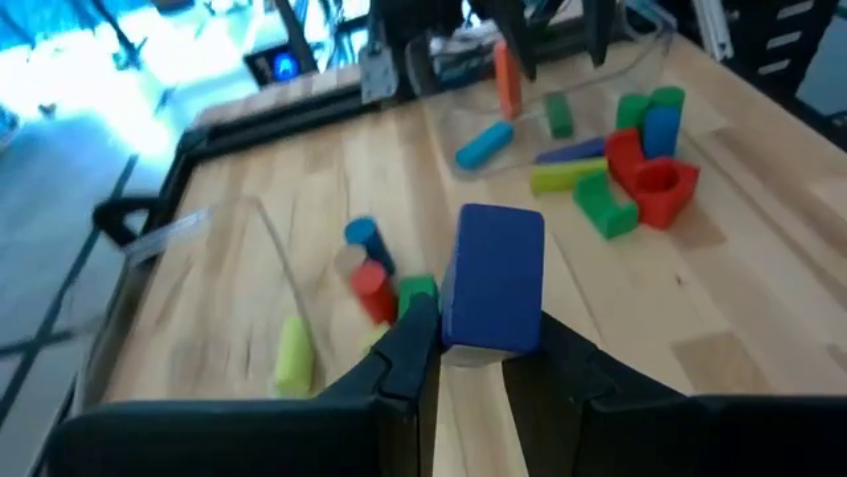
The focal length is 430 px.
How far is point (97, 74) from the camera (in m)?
3.831
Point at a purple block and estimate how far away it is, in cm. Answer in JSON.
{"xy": [586, 150], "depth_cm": 44.8}
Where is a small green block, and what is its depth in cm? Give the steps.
Position in the image: (633, 105)
Edges: (631, 126), (635, 94)
Apparent span = sqrt((635 - 631)^2 + (126 - 94)^2) = 32 px
Actual span: about 3.1 cm
Distance = focal length * actual span / apparent span = 430 * 3.1 / 32 = 41.7 cm
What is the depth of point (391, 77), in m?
0.622
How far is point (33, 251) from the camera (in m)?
2.236
